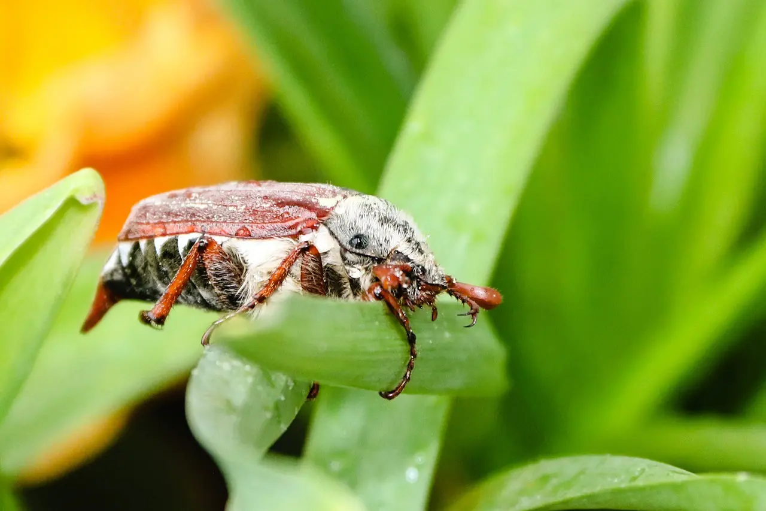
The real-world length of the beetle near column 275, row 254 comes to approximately 2.6 centimetres.
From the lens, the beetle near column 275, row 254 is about 6.9 centimetres away.
